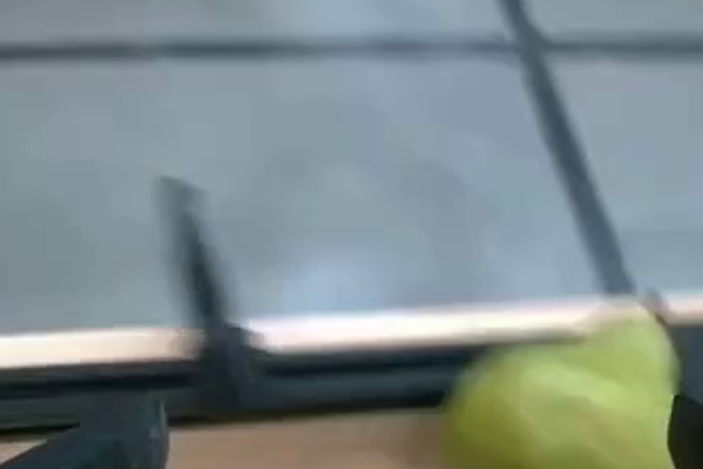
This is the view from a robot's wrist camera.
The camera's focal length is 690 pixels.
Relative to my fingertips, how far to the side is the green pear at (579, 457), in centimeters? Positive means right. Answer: 5.0
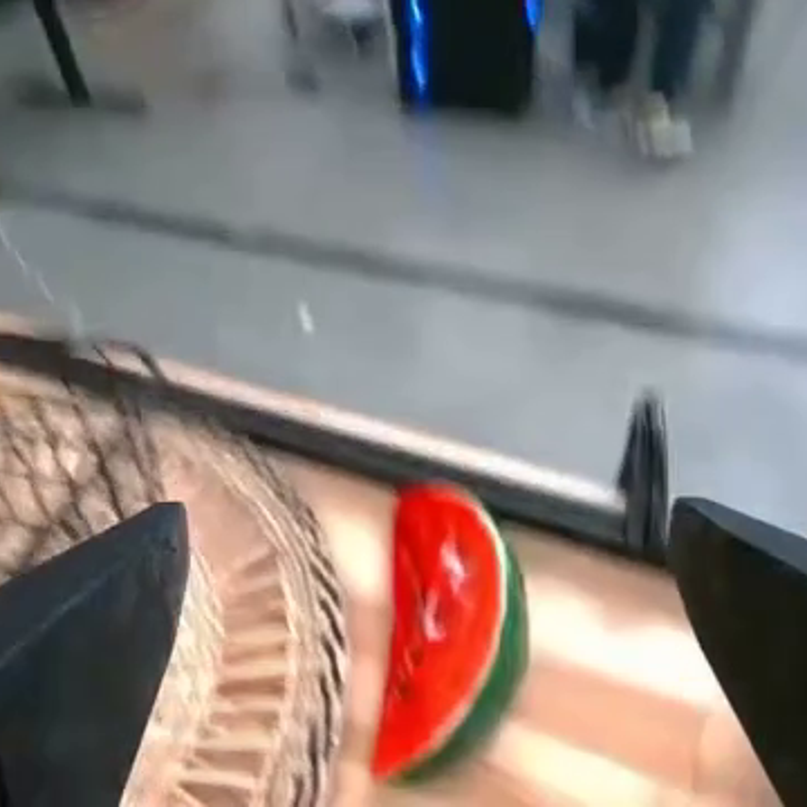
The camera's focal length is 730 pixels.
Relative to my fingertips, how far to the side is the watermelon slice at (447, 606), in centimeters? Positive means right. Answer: 2.4
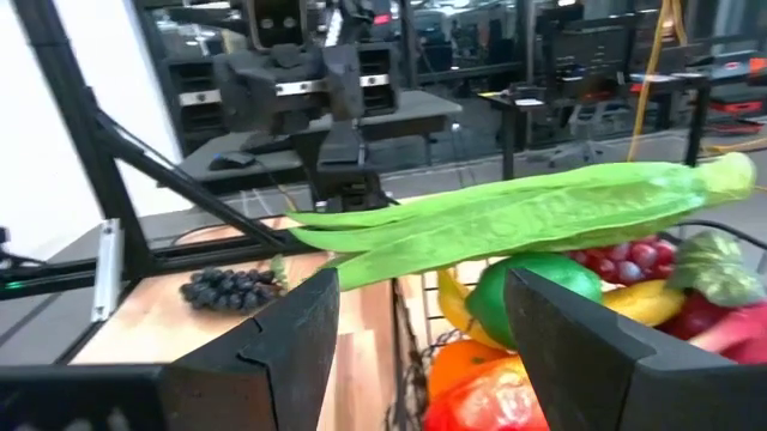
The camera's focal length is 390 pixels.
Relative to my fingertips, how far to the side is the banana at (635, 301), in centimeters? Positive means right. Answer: 15.9
